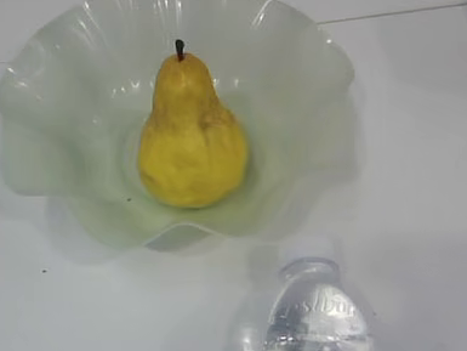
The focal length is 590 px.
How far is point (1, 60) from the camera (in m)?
0.462
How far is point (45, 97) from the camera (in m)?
0.383
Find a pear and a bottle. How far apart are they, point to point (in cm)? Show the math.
Pear: at (193, 151), depth ≈ 33.5 cm
Bottle: at (319, 335), depth ≈ 28.6 cm
Offset across the image ≈ 11.7 cm
Depth offset = 33.5 − 28.6 = 4.9 cm
Straight-line distance = √(offset across the image² + depth offset²) = √(11.7² + 4.9²) = 12.7 cm
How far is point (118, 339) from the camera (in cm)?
34.2
